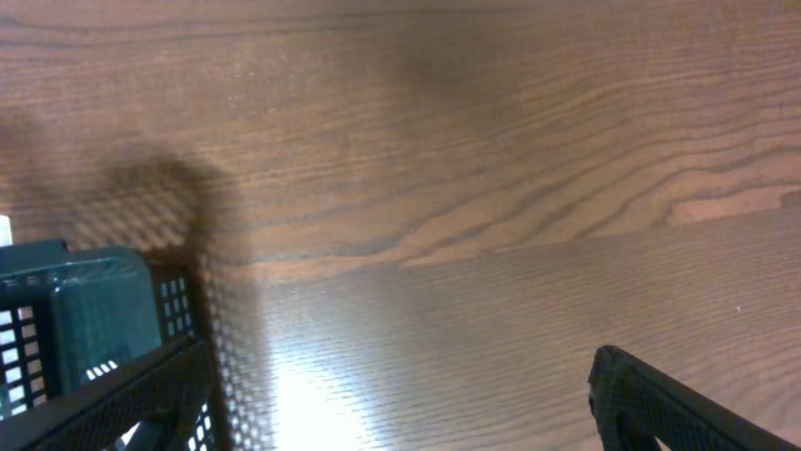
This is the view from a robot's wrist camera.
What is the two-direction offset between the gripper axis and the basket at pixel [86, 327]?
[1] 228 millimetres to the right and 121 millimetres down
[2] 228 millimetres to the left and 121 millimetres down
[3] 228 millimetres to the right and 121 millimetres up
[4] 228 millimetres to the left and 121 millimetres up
[2] 228 millimetres to the left and 121 millimetres down

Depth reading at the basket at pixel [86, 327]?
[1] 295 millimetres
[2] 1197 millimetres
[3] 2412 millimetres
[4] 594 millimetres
[1] 295 millimetres

